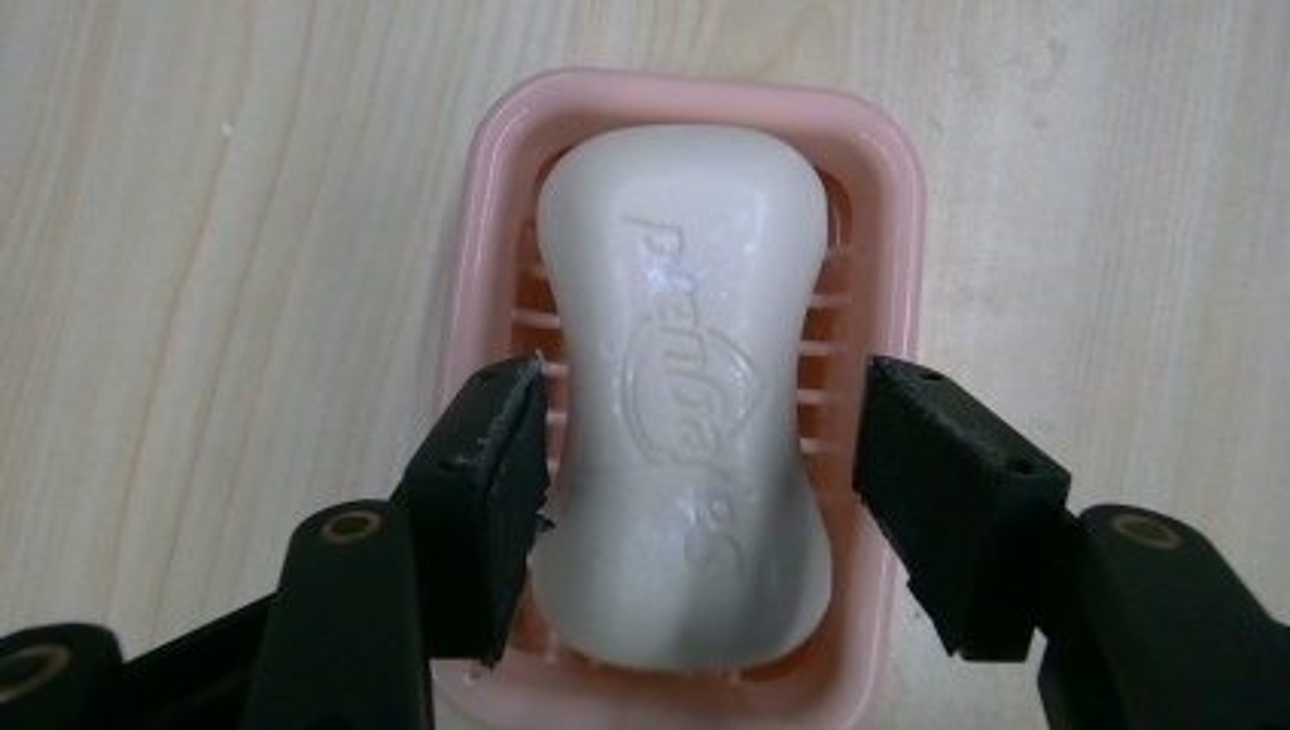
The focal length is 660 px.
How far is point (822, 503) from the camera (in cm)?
12.2
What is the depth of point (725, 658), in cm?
10.5
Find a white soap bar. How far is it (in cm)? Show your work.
Position in the image: (683, 555)
Edges: (681, 126), (681, 667)
Size in the image = 667 − 126 = 541 px
Real size ≈ 8.8 cm
Distance = focal length × real size / size in the image = 660 × 8.8 / 541 = 10.7 cm
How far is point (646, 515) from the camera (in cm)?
10.1
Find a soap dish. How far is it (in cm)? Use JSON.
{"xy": [549, 688], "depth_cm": 11.9}
